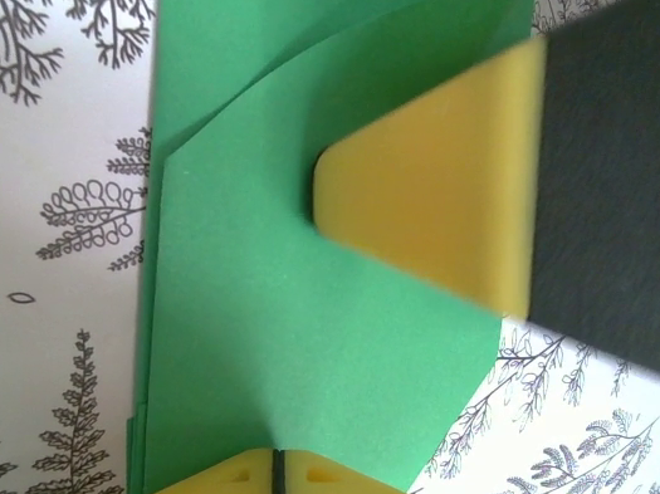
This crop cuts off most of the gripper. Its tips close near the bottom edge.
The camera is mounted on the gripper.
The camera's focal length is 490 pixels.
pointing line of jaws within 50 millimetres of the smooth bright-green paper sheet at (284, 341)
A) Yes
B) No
A) Yes

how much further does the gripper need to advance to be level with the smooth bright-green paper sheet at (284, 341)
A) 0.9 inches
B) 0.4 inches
B) 0.4 inches

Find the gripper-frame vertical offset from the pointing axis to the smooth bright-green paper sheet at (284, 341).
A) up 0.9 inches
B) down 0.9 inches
A) up 0.9 inches

